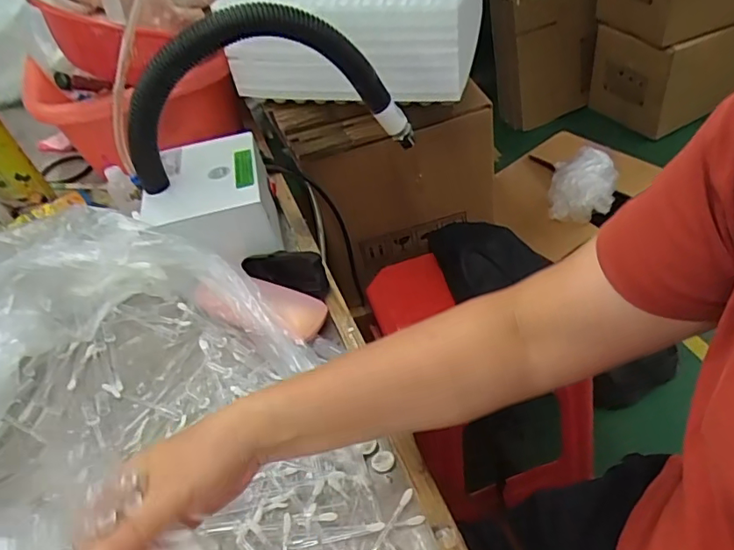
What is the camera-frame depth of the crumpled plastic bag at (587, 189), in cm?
116.7
